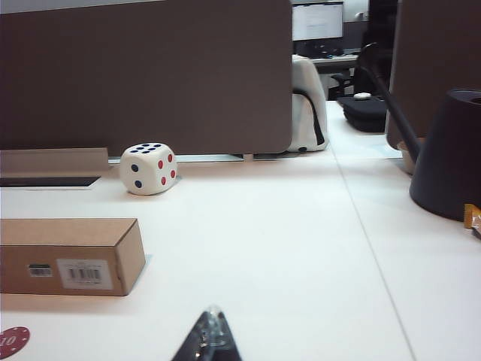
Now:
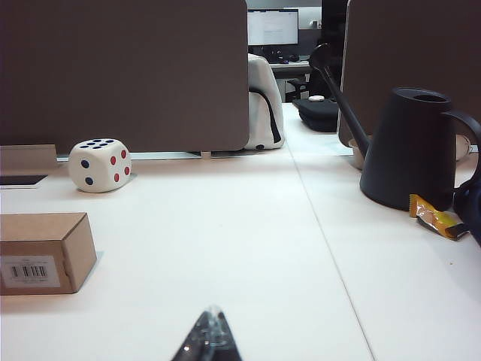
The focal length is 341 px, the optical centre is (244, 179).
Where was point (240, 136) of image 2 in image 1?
[283, 140]
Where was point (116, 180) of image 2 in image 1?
[163, 183]
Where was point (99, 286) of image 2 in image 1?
[148, 290]
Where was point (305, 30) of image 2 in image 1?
[350, 23]
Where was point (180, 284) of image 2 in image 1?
[224, 291]
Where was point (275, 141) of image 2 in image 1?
[318, 143]
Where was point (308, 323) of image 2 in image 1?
[353, 340]
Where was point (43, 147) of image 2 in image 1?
[96, 150]
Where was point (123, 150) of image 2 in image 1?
[170, 154]
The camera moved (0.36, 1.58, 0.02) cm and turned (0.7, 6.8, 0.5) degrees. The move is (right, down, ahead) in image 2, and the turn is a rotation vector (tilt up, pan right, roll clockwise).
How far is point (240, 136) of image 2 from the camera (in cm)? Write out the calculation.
Match in image 1: (283, 140)
Lens distortion: small
Without the rotation = (283, 140) rotated by (-0.7, -6.8, -0.5) degrees = (242, 144)
Disparity in y = 144 − 136 = 8 px, too small to triangulate
Depth ≈ 76.1 cm
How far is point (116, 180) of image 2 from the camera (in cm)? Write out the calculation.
Match in image 1: (163, 183)
Lens distortion: small
Without the rotation = (163, 183) rotated by (-0.7, -6.8, -0.5) degrees = (119, 188)
Disparity in y = 188 − 180 = 8 px, too small to triangulate
Depth ≈ 62.3 cm
